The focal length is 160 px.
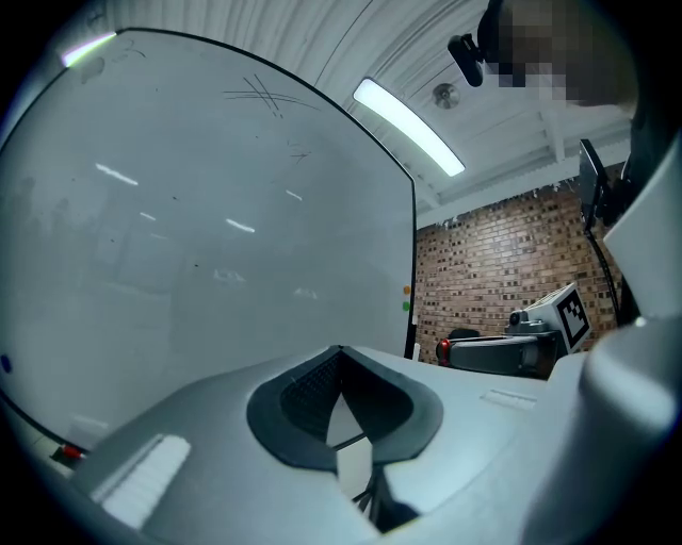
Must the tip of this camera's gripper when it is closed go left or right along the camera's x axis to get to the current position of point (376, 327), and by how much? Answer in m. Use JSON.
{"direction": "right", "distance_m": 0.077}

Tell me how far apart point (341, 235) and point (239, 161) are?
0.23m

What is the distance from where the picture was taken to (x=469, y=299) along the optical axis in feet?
4.89

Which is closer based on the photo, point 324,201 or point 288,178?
point 288,178

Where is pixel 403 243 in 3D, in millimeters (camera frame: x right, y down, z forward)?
(194, -85, 482)

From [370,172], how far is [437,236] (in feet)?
6.79

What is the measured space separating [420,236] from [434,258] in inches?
17.97

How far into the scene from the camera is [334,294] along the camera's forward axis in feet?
0.98

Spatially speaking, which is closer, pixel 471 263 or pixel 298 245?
pixel 298 245

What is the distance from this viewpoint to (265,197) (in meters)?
0.23

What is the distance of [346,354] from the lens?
0.09 meters

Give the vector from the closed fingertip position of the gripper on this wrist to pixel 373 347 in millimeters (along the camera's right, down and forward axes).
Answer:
(69, 132, 249)

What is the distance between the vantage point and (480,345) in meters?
0.12

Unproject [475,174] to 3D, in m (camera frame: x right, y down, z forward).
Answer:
(1.721, -1.235, 1.522)

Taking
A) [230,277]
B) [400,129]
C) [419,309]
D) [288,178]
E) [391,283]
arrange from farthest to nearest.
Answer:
1. [419,309]
2. [400,129]
3. [391,283]
4. [288,178]
5. [230,277]

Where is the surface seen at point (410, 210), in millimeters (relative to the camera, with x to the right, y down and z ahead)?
(254, -220, 543)

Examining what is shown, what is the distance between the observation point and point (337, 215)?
12.60 inches

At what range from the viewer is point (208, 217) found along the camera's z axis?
0.575 feet

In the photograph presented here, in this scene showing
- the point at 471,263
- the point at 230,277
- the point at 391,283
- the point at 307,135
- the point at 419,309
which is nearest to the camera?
the point at 230,277

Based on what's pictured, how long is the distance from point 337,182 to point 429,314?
6.827 feet

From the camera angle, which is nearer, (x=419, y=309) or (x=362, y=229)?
(x=362, y=229)

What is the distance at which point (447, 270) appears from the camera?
1818 millimetres

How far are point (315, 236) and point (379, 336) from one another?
0.28 metres

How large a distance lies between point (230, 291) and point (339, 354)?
6.93 inches

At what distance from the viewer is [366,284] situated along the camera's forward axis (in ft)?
1.17

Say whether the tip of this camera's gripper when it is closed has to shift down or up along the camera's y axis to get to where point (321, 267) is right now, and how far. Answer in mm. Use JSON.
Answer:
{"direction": "up", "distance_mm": 58}

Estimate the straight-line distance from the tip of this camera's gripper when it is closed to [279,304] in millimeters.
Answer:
159
